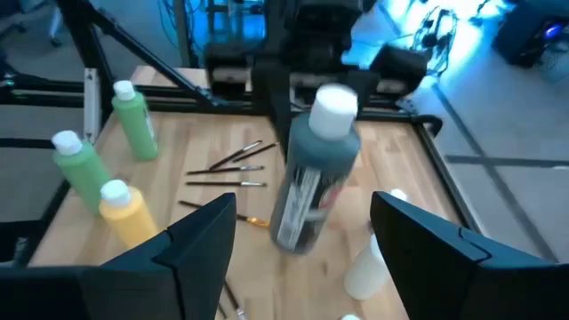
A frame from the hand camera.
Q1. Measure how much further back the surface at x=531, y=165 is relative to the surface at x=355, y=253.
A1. about 1442 millimetres

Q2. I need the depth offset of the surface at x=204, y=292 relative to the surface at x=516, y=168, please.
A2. about -1822 millimetres

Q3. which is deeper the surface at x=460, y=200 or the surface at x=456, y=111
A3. the surface at x=456, y=111

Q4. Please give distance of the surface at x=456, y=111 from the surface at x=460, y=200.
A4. about 2038 millimetres

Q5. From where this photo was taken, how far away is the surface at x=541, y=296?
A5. about 45 millimetres

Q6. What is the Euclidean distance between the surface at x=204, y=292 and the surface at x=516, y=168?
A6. about 2405 millimetres

